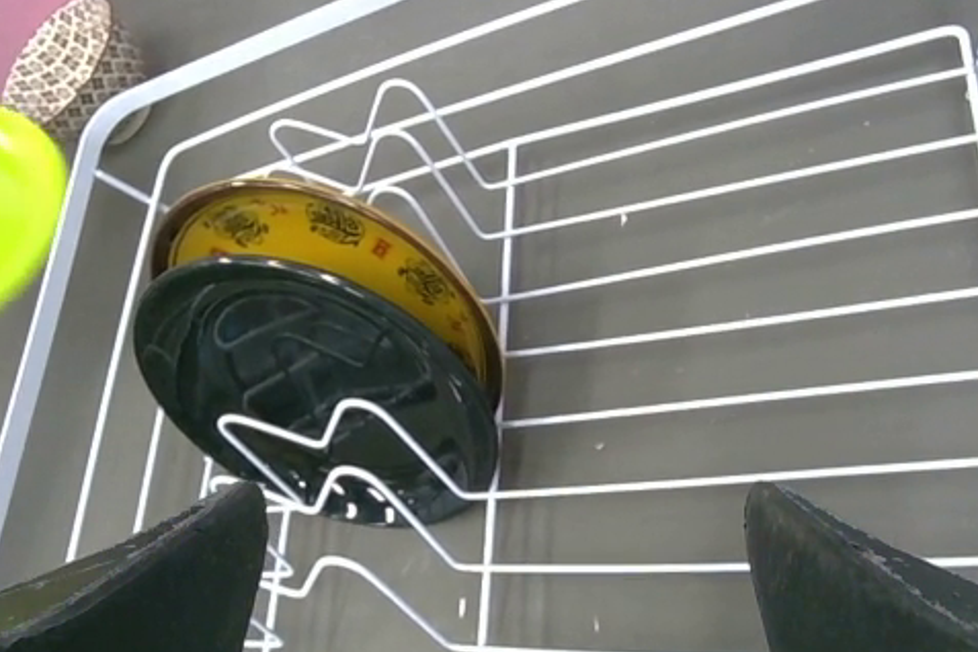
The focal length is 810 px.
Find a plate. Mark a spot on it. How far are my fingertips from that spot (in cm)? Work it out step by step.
Where the fingertips would meet: at (504, 499), depth ≈ 14.9 cm
Plate: at (308, 224), depth ≈ 29.9 cm
Ahead = object depth - fingertip depth = 29.9 - 14.9 = 15.0 cm
Right of the fingertips ≈ -7.7 cm
Down from the fingertips ≈ -8.2 cm
Distance = sqrt(ahead^2 + right^2 + down^2) = sqrt(15.0^2 + (-7.7)^2 + (-8.2)^2) = 18.7 cm
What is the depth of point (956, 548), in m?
0.260
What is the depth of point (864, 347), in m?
0.295
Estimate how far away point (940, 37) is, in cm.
32.1
